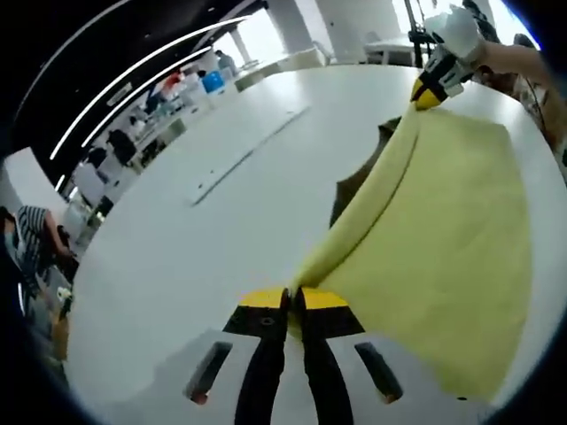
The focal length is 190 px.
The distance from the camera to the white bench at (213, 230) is 20.4cm.
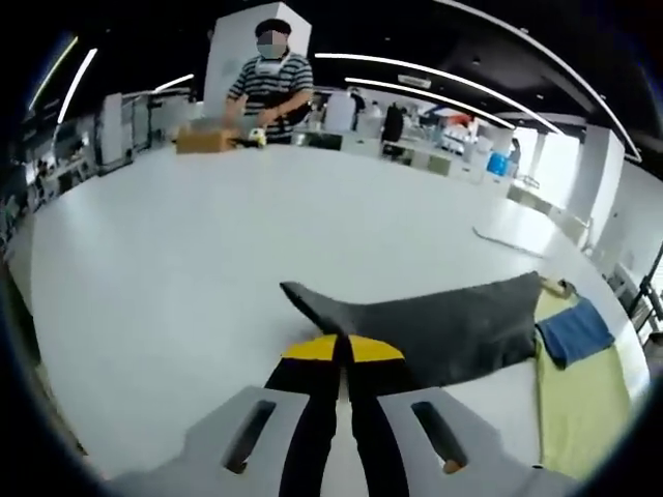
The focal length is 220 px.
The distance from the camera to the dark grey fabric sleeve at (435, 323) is 20.6cm.
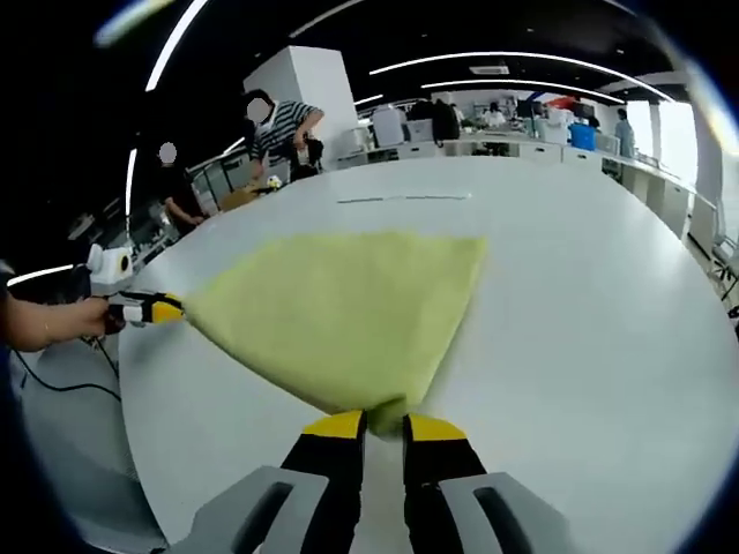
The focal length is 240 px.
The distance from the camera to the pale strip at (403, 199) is 44.7cm.
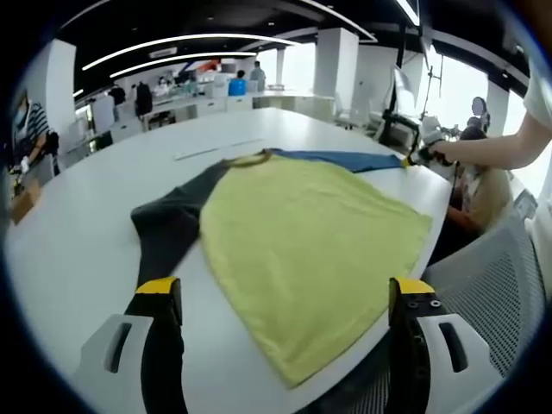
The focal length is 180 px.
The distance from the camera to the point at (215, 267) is 20.9cm.
